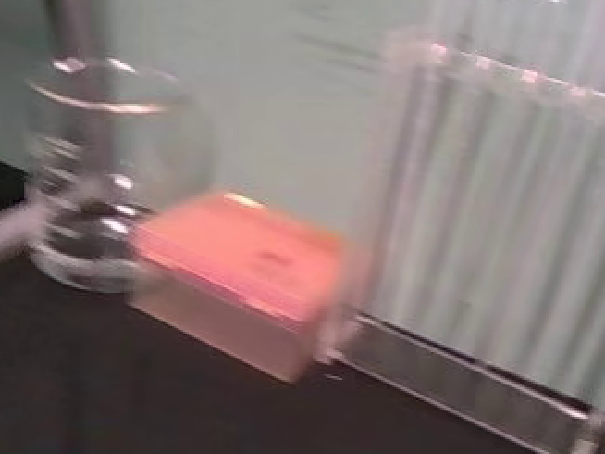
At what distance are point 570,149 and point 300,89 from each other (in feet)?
0.537

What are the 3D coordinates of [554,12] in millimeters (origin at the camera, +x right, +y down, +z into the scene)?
(125, -106, 359)

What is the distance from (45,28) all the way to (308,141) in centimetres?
21.4

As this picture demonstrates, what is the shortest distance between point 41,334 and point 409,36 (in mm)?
258

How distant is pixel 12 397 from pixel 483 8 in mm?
304

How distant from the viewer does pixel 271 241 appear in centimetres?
42.9

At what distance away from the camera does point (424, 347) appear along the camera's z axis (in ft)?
1.456

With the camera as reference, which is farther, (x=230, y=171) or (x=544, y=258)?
(x=230, y=171)

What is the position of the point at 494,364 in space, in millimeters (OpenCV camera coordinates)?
(119, 84, 438)

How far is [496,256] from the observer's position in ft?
1.368

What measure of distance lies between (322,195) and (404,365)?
118 millimetres

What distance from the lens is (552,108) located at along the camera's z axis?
37.3cm

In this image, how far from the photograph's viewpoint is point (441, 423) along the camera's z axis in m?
0.383

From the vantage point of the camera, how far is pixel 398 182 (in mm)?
432

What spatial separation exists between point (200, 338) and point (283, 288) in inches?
2.54

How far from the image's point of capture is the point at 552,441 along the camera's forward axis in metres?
0.379

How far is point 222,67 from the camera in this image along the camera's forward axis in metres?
0.470

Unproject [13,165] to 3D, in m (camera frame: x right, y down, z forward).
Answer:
(-0.225, -0.047, 0.589)

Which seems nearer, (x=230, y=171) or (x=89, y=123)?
(x=89, y=123)

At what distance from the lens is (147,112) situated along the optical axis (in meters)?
0.401
